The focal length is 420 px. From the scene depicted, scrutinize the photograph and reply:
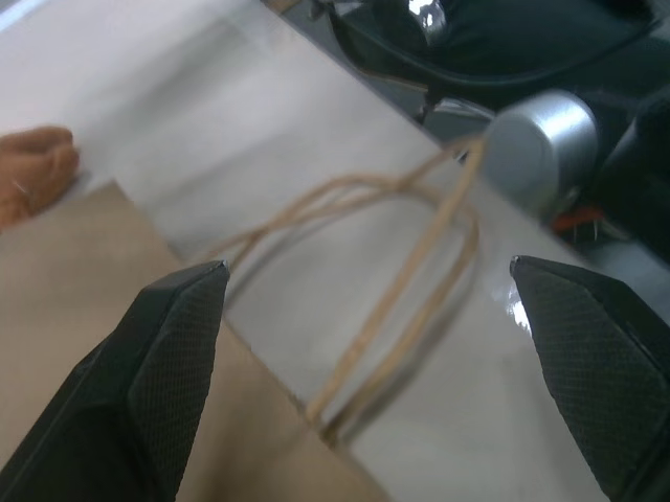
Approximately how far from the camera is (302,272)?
15.8 cm

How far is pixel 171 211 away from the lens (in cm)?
20.5

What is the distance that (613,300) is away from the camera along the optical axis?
6.9 cm

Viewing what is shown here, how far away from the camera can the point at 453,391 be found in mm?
116

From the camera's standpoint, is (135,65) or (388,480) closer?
(388,480)

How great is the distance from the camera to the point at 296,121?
0.210 metres

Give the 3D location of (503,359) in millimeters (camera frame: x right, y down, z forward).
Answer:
(48, 30, 117)

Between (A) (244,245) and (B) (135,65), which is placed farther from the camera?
(B) (135,65)

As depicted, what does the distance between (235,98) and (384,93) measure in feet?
0.310

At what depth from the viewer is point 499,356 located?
118 millimetres

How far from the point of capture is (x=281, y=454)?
10.8cm

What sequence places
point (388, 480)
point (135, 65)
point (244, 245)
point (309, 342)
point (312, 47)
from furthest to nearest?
point (135, 65) > point (312, 47) > point (244, 245) > point (309, 342) > point (388, 480)

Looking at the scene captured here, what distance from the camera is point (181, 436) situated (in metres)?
0.073

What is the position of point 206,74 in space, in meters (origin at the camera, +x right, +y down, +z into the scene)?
(-0.083, -0.116, 0.269)

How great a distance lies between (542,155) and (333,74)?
0.143 metres

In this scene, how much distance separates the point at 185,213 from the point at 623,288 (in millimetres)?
179

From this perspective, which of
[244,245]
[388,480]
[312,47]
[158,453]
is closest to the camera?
[158,453]

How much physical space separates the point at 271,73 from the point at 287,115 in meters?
0.045

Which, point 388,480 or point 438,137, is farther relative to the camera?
point 438,137

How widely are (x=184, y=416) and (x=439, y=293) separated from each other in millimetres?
87

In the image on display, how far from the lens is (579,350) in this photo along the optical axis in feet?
0.245

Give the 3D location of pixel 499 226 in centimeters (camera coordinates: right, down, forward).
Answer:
(5.5, -0.9, 13.9)

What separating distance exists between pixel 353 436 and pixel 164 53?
0.307 m
